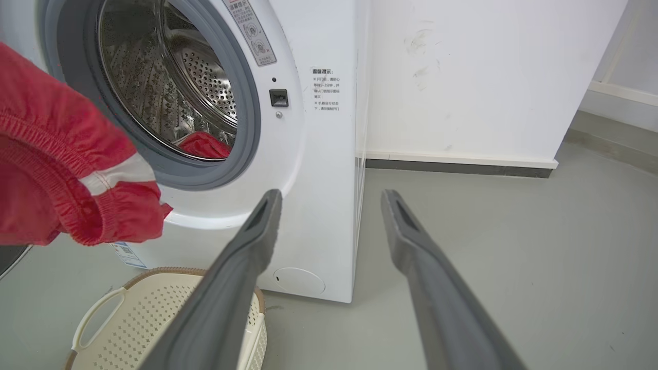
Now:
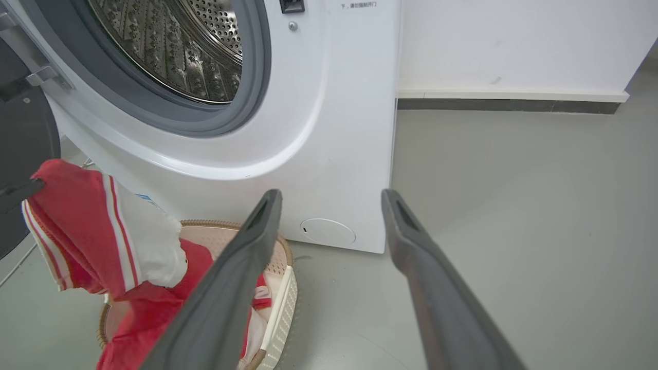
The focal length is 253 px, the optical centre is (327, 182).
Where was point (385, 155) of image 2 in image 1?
[349, 213]
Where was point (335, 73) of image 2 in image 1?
[310, 150]
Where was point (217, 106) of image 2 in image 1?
[207, 162]
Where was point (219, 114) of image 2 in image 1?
[211, 171]
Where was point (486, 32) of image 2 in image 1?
[438, 110]
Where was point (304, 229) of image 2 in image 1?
[277, 278]
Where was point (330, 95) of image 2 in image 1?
[306, 165]
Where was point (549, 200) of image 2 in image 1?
[497, 253]
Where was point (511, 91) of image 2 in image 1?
[462, 157]
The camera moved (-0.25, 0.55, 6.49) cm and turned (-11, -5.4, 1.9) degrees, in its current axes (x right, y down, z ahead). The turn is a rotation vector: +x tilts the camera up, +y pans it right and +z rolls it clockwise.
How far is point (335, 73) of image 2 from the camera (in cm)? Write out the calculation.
Same point in image 1: (310, 150)
Lens distortion: small
Without the rotation = (310, 150) rotated by (11, 5.4, -1.9) degrees = (332, 99)
Shift in y = 99 − 73 = 26 px
Pixels from centre = 99 − 182 = -83 px
Depth = (focal length × move down − pixels from centre × move ahead) / shift = (253 × 0.55 − (-83) × 6.49) / 26 = (139.15 − (-538.67)) / 26 = 677.82 / 26 = 26.1 cm
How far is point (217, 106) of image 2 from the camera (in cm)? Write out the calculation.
Same point in image 1: (207, 162)
Lens distortion: small
Without the rotation = (207, 162) rotated by (11, 5.4, -1.9) degrees = (230, 117)
Shift in x = 230 − 217 = 13 px
Pixels from centre = 230 − 327 = -97 px
Depth = (focal length × move right − pixels from centre × move ahead) / shift = (253 × (-0.25) − (-97) × 6.49) / 13 = (-63.25 − (-629.53)) / 13 = 566.28 / 13 = 43.6 cm
